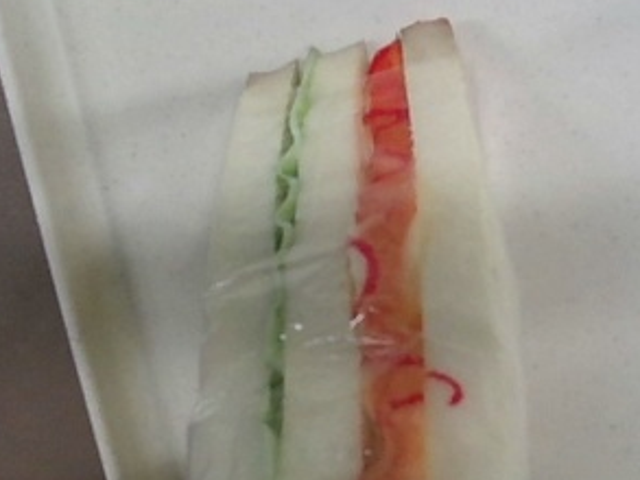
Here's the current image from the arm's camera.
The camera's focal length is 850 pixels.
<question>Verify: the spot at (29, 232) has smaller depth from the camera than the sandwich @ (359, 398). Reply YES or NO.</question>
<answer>NO</answer>
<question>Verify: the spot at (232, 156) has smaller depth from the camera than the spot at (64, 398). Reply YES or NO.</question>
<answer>YES</answer>
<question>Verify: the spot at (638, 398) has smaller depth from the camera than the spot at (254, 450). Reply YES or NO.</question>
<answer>NO</answer>
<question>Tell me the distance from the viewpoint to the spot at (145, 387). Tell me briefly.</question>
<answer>The spot at (145, 387) has a depth from the camera of 8.3 inches.</answer>
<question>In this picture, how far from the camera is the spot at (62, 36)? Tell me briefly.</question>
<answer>In this image, the depth of the spot at (62, 36) is roughly 7.9 inches.</answer>
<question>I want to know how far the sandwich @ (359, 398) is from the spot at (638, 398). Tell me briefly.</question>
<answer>From the sandwich @ (359, 398) to the spot at (638, 398) it is 3.7 inches.</answer>
